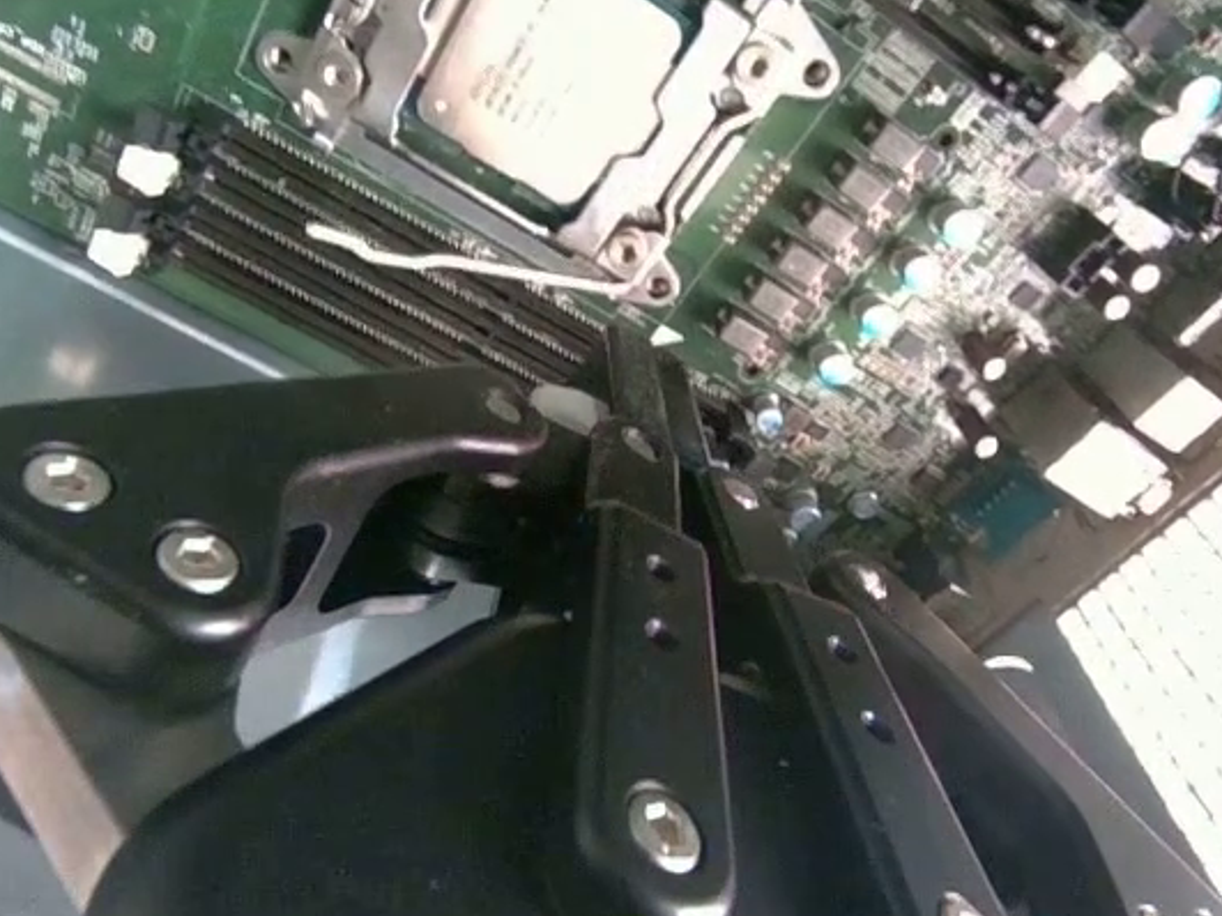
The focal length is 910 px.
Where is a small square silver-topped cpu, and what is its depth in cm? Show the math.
Pixel: (555, 60)
Endpoints: (463, 16), (656, 128)
Span in the image = √((656 − 463)² + (128 − 16)²) = 223 px
Actual span ≈ 4.4 cm
Distance = focal length × actual span / span in the image = 910 × 4.4 / 223 = 18.0 cm
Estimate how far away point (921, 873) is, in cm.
6.7
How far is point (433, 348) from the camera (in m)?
0.221
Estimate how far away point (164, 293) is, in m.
0.214
